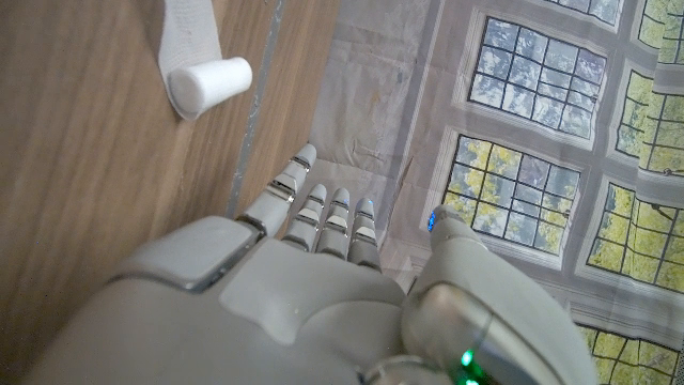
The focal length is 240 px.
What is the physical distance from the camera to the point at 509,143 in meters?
0.475

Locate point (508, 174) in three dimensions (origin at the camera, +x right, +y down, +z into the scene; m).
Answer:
(0.324, -0.048, 0.475)

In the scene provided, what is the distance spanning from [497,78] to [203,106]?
1.797ft

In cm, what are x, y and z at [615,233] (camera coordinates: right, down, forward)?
(55.8, 6.3, 49.3)

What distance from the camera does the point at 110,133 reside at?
9.8cm

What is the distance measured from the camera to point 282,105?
0.951 feet

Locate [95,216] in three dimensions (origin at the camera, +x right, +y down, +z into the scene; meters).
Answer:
(-0.105, 0.006, 0.100)

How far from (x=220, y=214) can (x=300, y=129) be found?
23.5 cm

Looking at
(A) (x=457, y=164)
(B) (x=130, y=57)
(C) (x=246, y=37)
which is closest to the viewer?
(B) (x=130, y=57)

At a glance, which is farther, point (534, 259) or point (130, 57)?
point (534, 259)

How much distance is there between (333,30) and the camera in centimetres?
49.0

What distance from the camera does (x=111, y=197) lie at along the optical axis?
0.105 metres

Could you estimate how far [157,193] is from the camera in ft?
0.426

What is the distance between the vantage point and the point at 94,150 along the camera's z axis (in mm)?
94

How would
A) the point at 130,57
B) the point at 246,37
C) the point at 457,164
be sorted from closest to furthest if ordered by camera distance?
the point at 130,57, the point at 246,37, the point at 457,164

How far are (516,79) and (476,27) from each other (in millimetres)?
128

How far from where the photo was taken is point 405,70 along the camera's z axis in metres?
0.481

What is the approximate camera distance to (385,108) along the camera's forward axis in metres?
0.479

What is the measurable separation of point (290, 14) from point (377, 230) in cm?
34.2

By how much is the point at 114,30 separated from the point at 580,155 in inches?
27.31

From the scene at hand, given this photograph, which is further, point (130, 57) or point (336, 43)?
point (336, 43)

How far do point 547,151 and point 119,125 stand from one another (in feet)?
2.086

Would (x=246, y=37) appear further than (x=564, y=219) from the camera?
No
